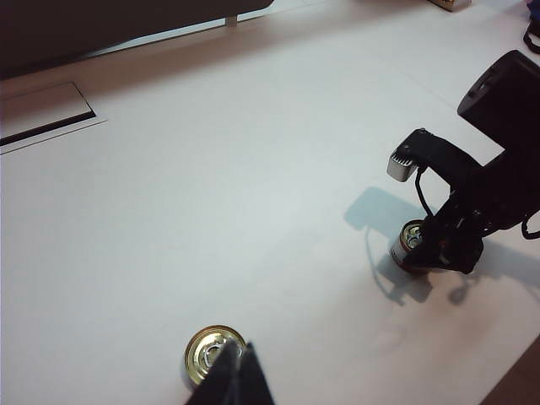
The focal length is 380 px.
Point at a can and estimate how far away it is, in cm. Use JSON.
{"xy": [207, 342], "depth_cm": 33.0}
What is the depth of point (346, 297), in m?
0.425
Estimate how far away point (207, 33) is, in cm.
72.8
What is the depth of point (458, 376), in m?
0.386
